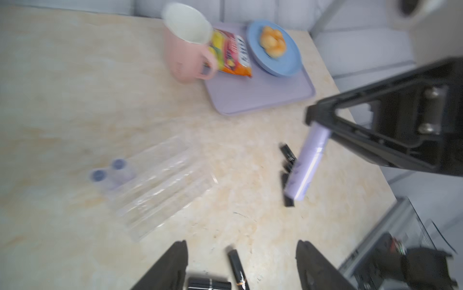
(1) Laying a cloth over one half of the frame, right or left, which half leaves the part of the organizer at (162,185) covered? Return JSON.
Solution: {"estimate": "left"}
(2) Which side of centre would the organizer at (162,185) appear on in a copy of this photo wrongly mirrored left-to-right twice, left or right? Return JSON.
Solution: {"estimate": "left"}
